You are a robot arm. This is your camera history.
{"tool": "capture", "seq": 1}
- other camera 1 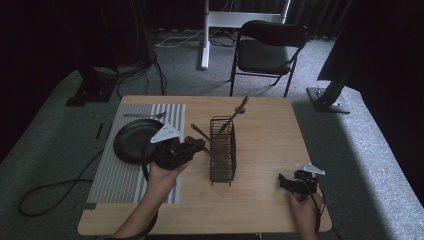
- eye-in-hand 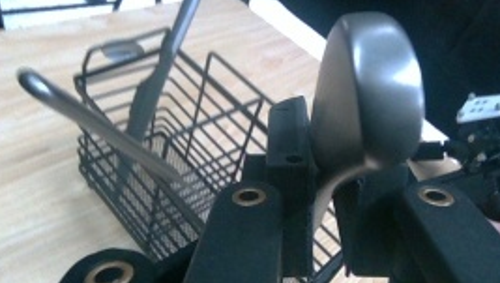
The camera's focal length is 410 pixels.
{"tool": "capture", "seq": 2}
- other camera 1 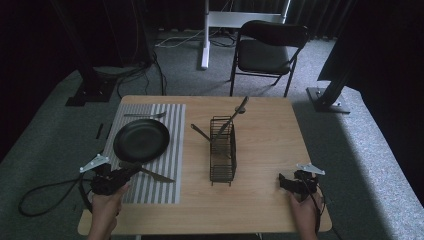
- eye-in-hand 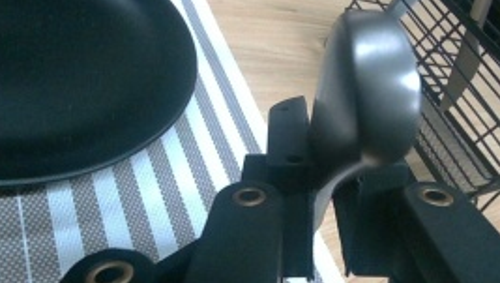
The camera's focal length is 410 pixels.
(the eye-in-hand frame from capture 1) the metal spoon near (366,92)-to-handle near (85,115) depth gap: 0.093 metres.
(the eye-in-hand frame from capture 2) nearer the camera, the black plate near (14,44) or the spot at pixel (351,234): The spot at pixel (351,234).
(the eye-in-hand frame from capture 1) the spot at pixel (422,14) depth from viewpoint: 1.218 metres.
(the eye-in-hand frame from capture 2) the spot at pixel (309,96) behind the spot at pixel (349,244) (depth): 0.265 metres.
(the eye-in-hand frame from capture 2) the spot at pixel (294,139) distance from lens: 0.094 metres.
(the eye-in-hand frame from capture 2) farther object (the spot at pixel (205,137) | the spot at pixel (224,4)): The spot at pixel (224,4).
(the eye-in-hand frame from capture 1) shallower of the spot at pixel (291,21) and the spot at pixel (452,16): The spot at pixel (452,16).
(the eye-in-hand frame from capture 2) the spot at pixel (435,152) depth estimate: 0.356 metres.
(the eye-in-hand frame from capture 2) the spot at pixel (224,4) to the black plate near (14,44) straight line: 0.188 metres.
